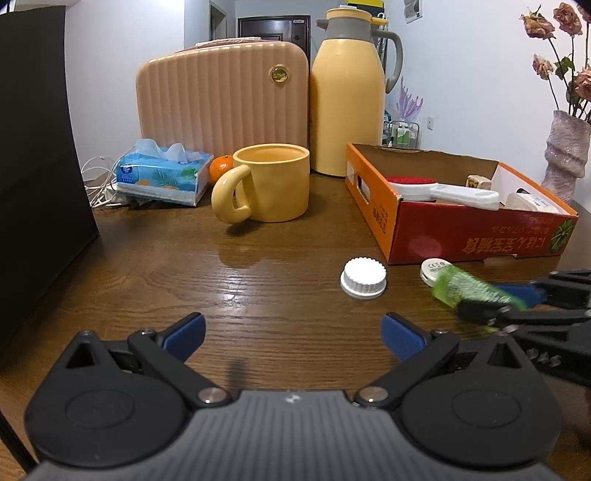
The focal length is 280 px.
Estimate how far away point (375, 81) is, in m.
0.400
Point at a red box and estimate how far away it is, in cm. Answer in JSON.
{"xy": [411, 232], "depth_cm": 24.4}
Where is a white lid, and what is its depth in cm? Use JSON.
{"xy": [364, 274], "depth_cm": 23.2}
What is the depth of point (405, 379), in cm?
6.6
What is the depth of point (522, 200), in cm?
26.8
